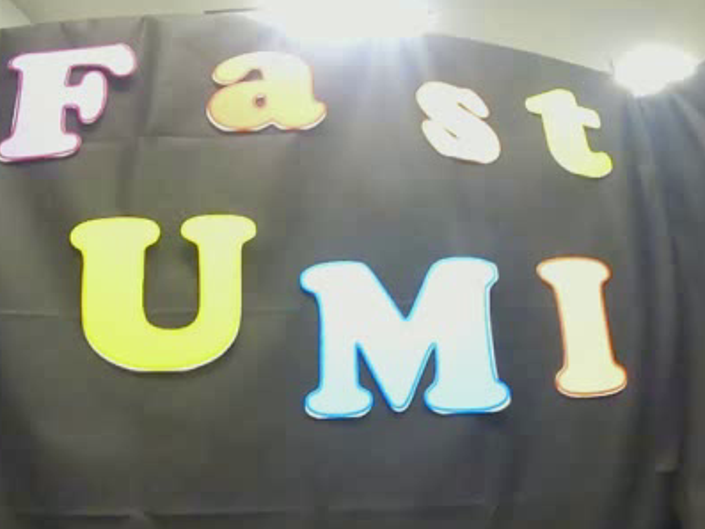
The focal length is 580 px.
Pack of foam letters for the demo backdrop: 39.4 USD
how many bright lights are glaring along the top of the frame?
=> There are two bright lights.
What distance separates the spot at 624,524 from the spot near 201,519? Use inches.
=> 32.0 inches
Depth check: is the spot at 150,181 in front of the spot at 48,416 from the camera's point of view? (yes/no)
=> No
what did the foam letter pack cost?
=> It cost 39.4 USD.
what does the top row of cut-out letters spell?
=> The top row spells "Fast".
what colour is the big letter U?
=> yellow, slightly greenish
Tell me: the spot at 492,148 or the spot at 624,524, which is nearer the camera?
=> The spot at 624,524
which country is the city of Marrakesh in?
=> Morocco
